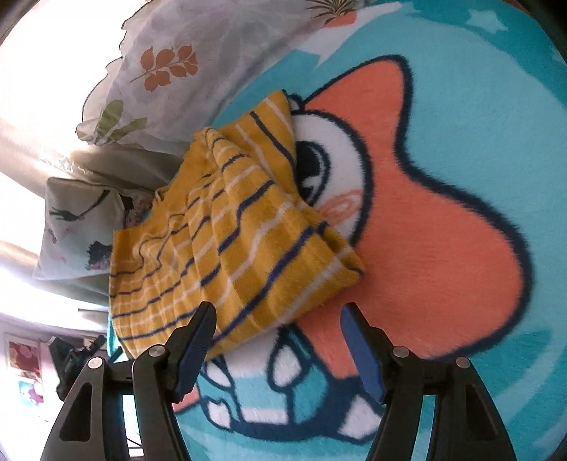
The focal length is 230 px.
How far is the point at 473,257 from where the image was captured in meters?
0.09

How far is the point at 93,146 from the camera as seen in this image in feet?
1.01

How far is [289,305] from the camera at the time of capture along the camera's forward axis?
0.430 feet

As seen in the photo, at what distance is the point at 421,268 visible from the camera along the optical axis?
0.11 m

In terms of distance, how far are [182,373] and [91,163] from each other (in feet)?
1.60

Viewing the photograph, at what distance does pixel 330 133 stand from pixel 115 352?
1.809ft

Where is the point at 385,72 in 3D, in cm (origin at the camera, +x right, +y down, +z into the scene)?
(9.2, -14.5, 15.5)

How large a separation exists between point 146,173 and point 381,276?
1.603 ft

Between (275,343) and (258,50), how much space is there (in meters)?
0.35

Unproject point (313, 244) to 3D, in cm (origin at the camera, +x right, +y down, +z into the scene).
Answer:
(1.7, 0.8, 12.7)

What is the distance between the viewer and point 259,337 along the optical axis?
0.17 m

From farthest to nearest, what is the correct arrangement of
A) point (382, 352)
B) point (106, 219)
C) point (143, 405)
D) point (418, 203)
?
point (106, 219)
point (418, 203)
point (382, 352)
point (143, 405)

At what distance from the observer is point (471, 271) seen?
3.60 inches

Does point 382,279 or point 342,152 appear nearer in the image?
point 382,279

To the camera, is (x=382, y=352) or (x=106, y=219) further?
(x=106, y=219)

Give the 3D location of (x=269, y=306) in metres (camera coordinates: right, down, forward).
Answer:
(-0.008, 0.047, 0.137)

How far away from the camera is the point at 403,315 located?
0.11 metres

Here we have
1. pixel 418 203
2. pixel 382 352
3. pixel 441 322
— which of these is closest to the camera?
pixel 382 352

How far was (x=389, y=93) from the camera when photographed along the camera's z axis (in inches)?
5.96

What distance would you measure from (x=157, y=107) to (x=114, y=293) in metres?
0.34

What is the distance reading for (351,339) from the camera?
0.297 ft

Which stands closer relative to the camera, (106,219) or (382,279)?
(382,279)

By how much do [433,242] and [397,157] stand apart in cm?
6.6
